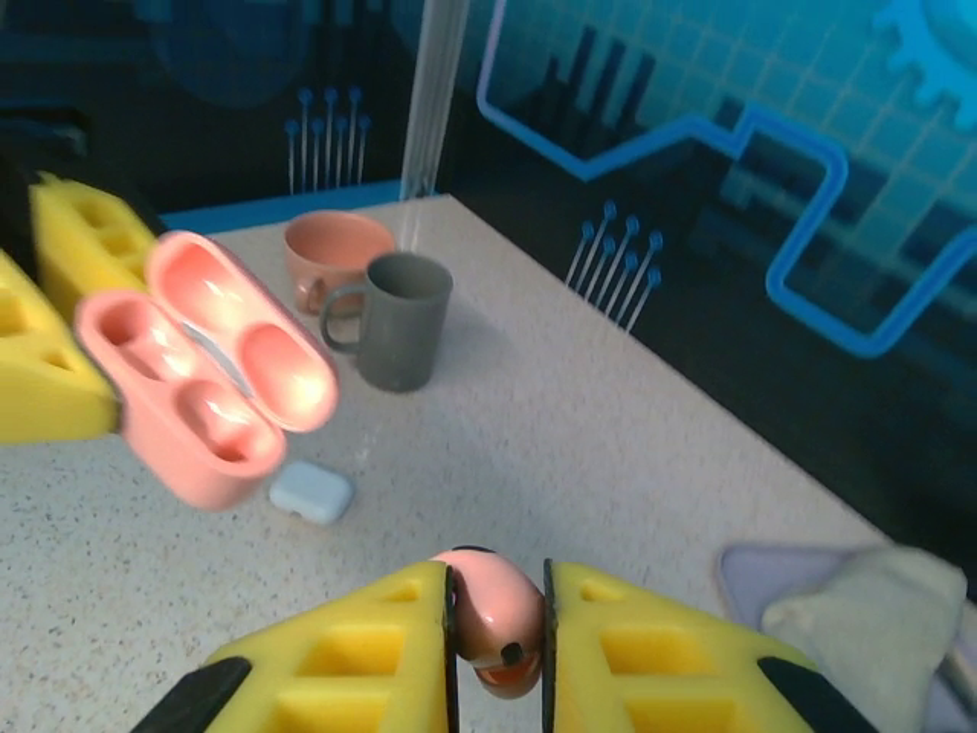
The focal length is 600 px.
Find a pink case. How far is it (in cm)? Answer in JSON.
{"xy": [211, 439], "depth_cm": 14.7}
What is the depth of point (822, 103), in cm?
53.6
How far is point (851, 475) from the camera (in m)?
0.612
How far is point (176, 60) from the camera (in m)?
0.648
